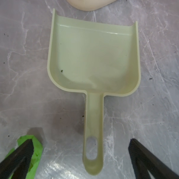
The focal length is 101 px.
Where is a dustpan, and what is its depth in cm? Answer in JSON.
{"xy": [93, 59], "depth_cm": 15.4}
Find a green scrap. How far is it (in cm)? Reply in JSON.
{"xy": [37, 151], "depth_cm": 11.9}
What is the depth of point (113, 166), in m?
0.134
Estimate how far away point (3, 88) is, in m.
0.134
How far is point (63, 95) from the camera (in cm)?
14.1
